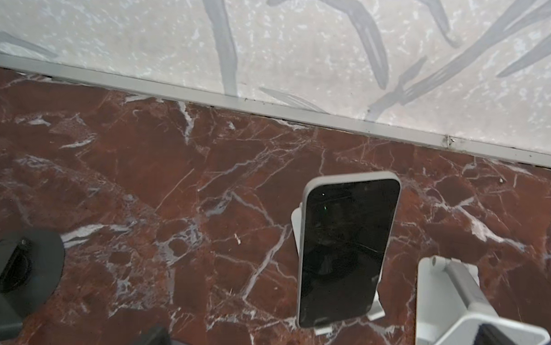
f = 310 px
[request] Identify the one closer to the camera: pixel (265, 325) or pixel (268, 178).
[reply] pixel (265, 325)
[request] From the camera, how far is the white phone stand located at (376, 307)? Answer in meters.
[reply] 0.282 m
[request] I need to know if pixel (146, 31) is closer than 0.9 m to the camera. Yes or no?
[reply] yes
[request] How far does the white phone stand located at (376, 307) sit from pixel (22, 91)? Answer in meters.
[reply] 0.491 m
